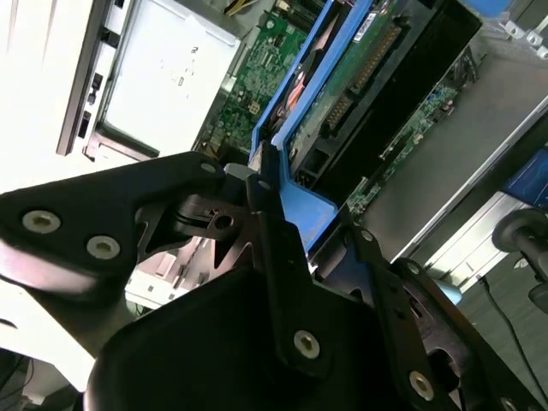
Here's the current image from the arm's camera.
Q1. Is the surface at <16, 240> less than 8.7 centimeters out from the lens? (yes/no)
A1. Yes.

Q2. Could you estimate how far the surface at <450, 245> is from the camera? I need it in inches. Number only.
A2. 21.7

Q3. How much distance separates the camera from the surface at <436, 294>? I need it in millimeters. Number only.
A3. 114

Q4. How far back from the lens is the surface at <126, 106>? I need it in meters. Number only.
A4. 0.283

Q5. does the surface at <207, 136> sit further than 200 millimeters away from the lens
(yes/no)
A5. Yes.

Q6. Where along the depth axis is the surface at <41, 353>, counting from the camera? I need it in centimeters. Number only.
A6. 7.3

